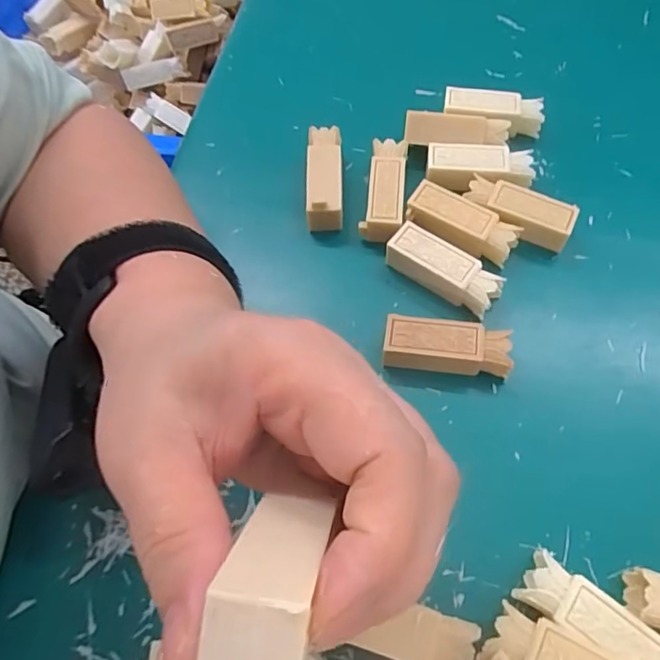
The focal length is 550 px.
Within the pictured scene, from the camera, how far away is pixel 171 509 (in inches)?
5.12

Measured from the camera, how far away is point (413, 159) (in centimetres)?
32.7

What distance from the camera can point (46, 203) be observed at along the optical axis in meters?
0.263

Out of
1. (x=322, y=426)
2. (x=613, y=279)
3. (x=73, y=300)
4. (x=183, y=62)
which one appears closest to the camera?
(x=322, y=426)

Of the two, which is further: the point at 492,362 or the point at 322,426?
the point at 492,362

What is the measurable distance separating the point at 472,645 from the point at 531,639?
2.1 centimetres

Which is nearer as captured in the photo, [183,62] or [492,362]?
[492,362]

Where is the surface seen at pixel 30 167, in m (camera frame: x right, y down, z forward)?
(-0.130, -0.074, 0.257)

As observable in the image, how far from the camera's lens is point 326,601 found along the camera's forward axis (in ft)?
0.355

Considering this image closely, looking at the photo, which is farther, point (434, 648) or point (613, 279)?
point (613, 279)

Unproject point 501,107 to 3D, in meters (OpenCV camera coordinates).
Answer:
(0.108, -0.139, 0.320)

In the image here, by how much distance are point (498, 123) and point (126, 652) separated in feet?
1.035

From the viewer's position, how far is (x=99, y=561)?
0.816 feet

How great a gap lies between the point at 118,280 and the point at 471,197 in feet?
0.610

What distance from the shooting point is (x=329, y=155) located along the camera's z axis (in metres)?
0.311

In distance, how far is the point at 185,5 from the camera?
0.539m

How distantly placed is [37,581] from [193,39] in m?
0.486

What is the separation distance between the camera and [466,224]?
0.933ft

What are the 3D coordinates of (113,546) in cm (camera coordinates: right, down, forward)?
(-8.9, 8.9, 25.1)

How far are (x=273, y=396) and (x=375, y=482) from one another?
31 mm

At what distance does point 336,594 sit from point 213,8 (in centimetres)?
58.1

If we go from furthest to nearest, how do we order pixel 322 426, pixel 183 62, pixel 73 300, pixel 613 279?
pixel 183 62 → pixel 613 279 → pixel 73 300 → pixel 322 426

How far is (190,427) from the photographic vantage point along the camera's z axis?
141mm
